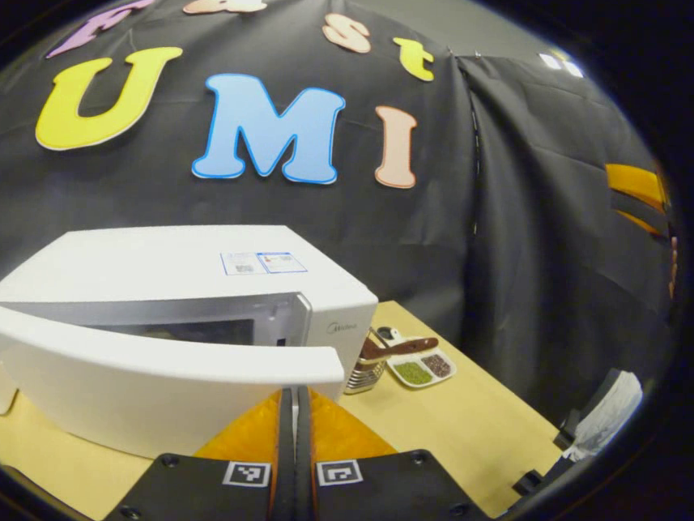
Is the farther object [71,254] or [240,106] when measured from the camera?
[240,106]

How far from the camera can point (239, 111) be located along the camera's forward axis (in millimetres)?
456

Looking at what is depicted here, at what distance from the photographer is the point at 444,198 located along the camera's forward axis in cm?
89.6

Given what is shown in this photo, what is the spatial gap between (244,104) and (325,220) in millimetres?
399

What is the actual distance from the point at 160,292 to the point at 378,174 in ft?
2.251

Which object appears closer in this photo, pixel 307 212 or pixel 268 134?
pixel 268 134

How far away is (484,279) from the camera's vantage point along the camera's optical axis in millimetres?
878

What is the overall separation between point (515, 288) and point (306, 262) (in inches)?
32.94

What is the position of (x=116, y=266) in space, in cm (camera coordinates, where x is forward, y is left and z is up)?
(19.0, 23.7, -0.3)

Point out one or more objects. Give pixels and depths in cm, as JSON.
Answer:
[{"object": "door", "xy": [156, 375], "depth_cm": 9.6}, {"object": "microwave", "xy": [164, 270], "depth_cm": 20.8}]

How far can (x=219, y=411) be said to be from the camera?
118 millimetres

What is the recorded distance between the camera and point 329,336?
24.0 cm

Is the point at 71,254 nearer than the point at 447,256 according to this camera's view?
Yes

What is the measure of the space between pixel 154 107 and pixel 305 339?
1.948ft

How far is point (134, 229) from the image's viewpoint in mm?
315

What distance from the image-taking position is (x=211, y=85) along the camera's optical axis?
393 millimetres

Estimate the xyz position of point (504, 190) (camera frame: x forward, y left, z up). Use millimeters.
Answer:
(786, -591, 291)

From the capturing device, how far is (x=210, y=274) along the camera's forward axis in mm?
224
